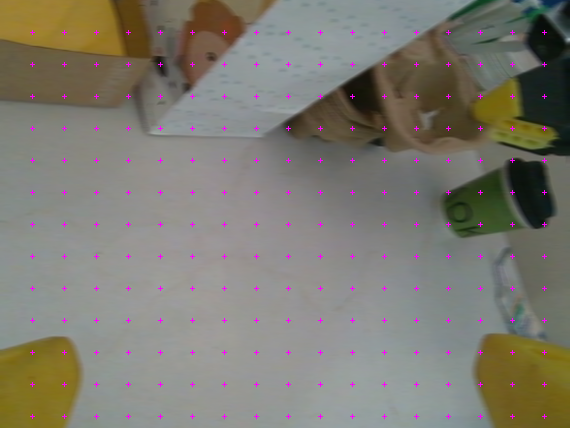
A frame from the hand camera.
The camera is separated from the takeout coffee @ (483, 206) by 0.496 m.
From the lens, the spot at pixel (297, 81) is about 0.266 m away.
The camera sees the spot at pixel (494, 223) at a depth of 0.496 m.
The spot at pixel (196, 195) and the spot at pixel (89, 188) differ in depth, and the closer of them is the spot at pixel (89, 188).
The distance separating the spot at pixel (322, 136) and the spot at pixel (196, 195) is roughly 0.132 m.
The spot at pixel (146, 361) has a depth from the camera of 0.235 m.
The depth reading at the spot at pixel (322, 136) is 0.361 m.
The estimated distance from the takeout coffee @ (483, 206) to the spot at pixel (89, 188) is 0.443 m.
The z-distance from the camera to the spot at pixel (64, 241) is 0.223 m.
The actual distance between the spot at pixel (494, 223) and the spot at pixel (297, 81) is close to 0.352 m.
